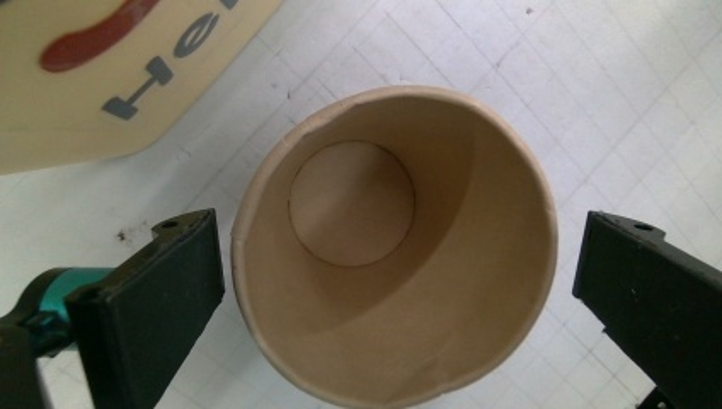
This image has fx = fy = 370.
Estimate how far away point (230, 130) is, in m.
0.15
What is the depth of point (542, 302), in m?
0.09
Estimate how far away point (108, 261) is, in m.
0.14
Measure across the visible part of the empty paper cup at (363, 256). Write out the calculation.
Real size ~ 7.2 cm
Opposite edges: (239, 302), (547, 190)
Size in the image = sqrt((547 - 239)**2 + (302 - 190)**2) = 328 px
